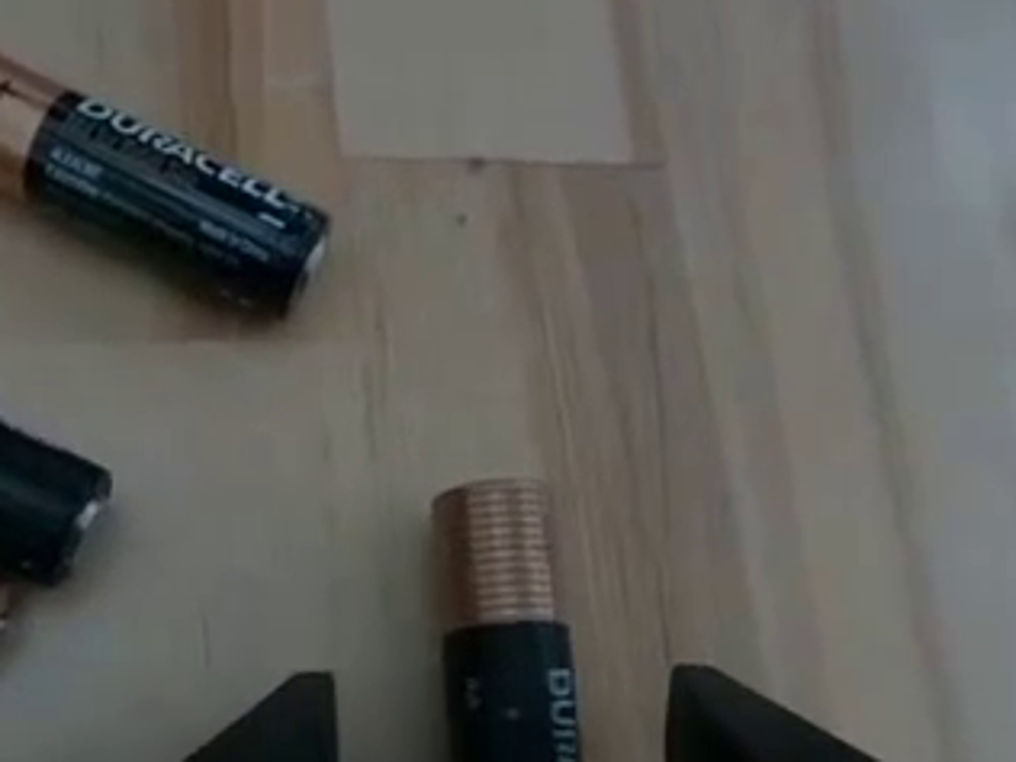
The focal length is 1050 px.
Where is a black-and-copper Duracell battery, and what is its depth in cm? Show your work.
Position in the image: (1, 123)
Endpoints: (90, 225), (140, 121)
Apparent size = √((140 - 90)² + (225 - 121)²) = 115 px
True size ≈ 1.3 cm
Depth = focal length × true size / apparent size = 1050 × 1.3 / 115 = 11.9 cm
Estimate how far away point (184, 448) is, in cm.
12.2
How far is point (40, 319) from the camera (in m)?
0.123
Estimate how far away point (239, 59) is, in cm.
13.8
